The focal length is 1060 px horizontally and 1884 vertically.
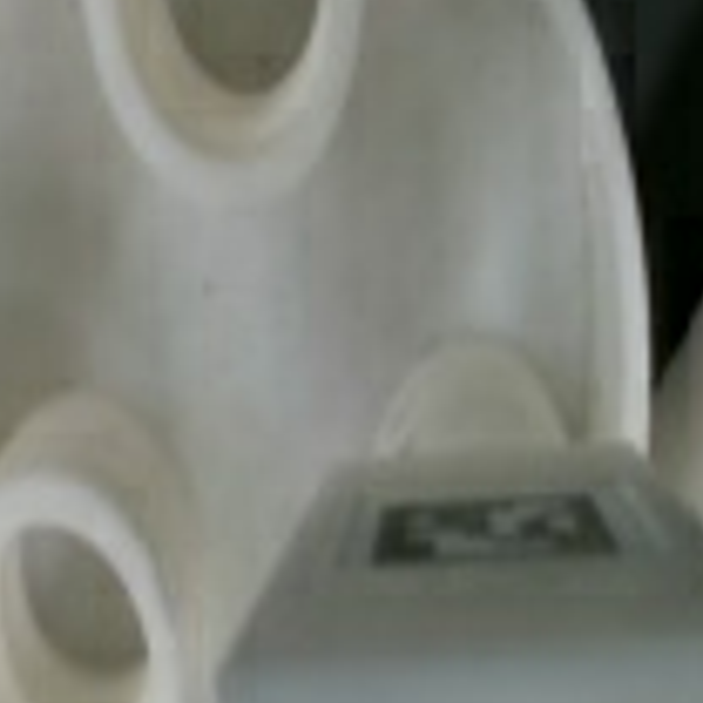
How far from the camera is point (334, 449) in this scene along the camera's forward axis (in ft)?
0.520

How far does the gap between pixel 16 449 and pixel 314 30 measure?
5.1cm

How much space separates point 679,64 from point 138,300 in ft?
0.267

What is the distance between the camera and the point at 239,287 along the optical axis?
155mm

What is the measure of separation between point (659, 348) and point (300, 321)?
0.184 ft

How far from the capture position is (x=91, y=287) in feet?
0.510

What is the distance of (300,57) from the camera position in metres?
0.152

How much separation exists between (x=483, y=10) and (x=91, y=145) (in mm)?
55

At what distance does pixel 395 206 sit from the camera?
0.153 m

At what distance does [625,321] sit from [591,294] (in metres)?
0.014

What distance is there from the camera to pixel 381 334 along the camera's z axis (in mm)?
156

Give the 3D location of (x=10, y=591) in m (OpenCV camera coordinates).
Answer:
(-0.050, 0.020, 0.161)

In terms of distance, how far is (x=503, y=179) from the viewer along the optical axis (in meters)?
0.151

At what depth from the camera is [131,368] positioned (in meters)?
0.157

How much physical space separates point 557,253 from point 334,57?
3.7 centimetres

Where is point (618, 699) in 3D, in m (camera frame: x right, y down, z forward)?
(0.018, 0.013, 0.070)

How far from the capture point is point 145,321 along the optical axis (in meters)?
0.156

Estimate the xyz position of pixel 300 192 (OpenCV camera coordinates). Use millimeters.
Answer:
(-7, -13, 153)
